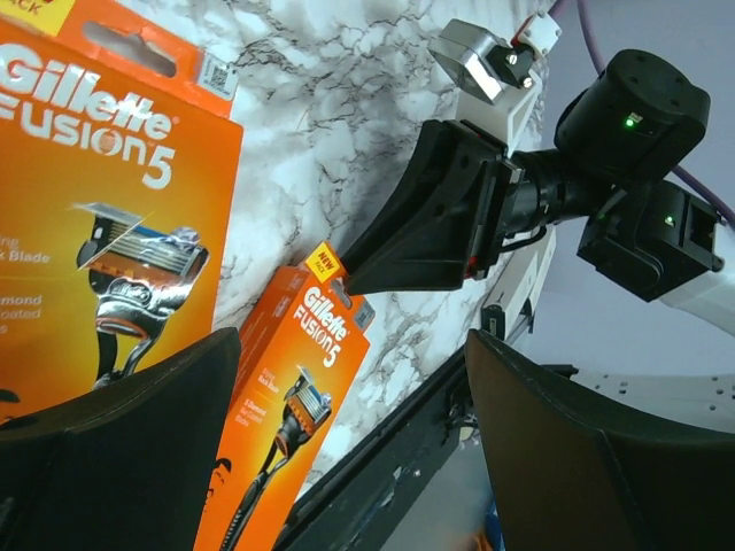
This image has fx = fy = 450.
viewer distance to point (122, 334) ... 17.7 cm
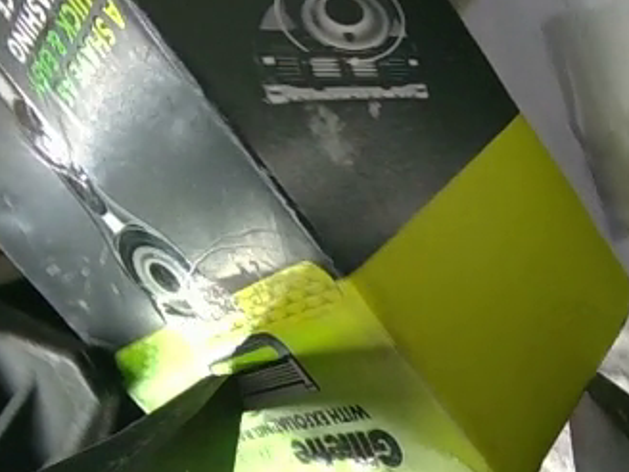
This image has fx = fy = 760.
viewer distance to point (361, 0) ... 11.9 cm
